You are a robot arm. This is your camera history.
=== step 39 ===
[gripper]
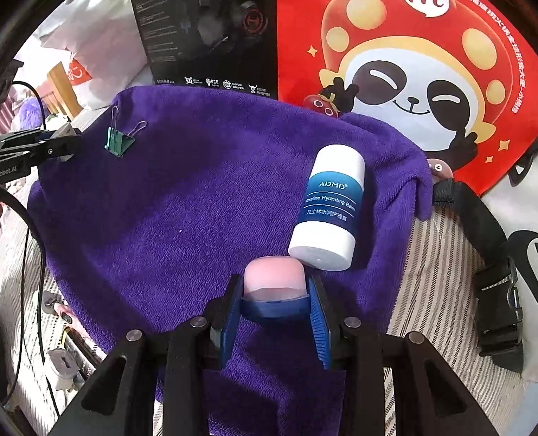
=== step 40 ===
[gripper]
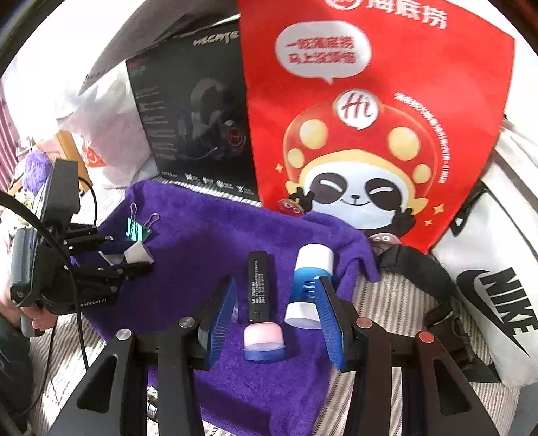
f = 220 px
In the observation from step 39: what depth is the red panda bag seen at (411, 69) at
That's 9.5 cm.

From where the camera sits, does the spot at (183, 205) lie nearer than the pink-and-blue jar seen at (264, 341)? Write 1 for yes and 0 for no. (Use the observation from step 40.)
0

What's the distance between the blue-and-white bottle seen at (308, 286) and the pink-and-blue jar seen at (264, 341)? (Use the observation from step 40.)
Around 6.0 cm, point to point.

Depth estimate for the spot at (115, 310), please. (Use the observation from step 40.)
Maybe 19.3 cm.

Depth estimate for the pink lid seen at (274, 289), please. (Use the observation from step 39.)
The camera is 10.4 cm from the pink lid seen at (274, 289).

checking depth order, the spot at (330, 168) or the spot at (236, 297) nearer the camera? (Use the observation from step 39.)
That would be the spot at (236, 297).

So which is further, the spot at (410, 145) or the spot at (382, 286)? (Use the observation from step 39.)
The spot at (410, 145) lies farther out.

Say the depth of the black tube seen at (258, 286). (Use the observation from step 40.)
Somewhere near 20.1 cm.

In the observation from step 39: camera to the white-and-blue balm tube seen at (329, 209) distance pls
Looks like 10.8 cm.

